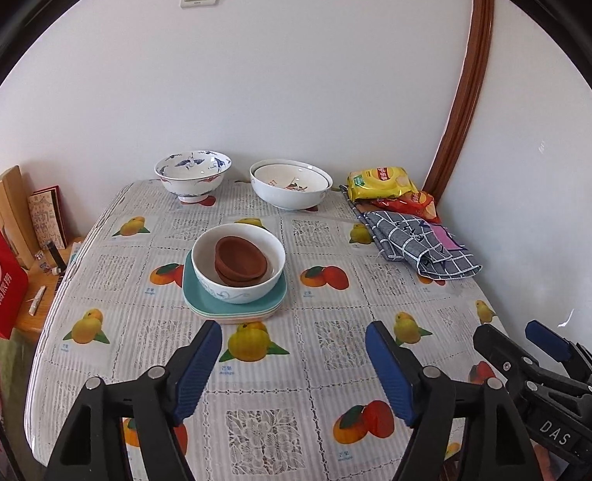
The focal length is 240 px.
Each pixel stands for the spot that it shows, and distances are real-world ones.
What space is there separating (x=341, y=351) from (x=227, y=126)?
22.66 inches

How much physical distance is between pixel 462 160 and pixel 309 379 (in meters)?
0.808

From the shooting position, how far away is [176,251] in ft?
1.262

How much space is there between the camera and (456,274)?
45.1 centimetres

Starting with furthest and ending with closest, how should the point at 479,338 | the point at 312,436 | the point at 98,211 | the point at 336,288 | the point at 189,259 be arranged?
the point at 98,211, the point at 336,288, the point at 189,259, the point at 312,436, the point at 479,338

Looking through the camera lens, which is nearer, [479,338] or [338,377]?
[479,338]

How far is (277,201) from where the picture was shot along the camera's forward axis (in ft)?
1.679

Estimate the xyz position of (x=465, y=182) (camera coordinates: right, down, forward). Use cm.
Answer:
(56.4, -20.7, 63.9)

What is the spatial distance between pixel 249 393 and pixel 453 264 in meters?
0.502

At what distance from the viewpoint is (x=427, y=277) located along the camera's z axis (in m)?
0.431

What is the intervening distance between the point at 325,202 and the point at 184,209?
35.2cm

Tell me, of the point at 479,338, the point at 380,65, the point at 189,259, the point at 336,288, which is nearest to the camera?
the point at 479,338

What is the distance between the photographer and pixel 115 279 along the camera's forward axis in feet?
1.014

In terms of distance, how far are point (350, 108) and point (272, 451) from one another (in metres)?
0.743

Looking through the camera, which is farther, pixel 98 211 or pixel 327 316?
pixel 98 211

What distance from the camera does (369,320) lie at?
0.347 m

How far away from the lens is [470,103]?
0.537 meters

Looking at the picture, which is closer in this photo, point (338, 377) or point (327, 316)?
point (338, 377)

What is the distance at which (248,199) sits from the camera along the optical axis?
0.565 meters

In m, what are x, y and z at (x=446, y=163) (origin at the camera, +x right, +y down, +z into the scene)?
(0.526, -0.282, 0.691)

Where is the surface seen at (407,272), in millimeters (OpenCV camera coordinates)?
(228, 62, 448)

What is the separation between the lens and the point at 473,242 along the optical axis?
0.612 m

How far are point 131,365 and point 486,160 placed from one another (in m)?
0.956
